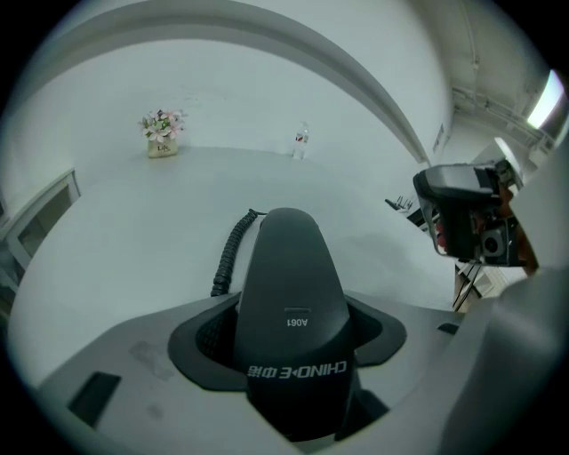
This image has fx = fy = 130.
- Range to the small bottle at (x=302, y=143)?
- 64.9 cm
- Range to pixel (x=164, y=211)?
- 16.9 cm
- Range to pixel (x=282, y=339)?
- 6.1 cm
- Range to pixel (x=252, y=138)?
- 64.8 cm
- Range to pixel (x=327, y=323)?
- 6.9 cm
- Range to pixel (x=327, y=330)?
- 6.6 cm
